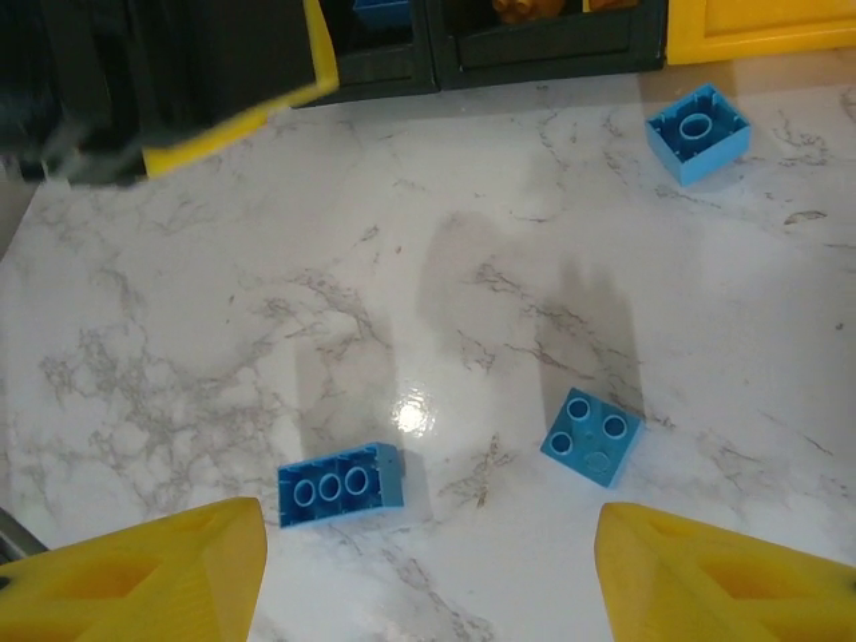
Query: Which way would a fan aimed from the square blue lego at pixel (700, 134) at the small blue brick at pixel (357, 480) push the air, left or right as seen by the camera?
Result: Left
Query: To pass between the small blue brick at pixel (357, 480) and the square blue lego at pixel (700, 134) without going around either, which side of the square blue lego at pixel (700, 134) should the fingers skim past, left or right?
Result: Left
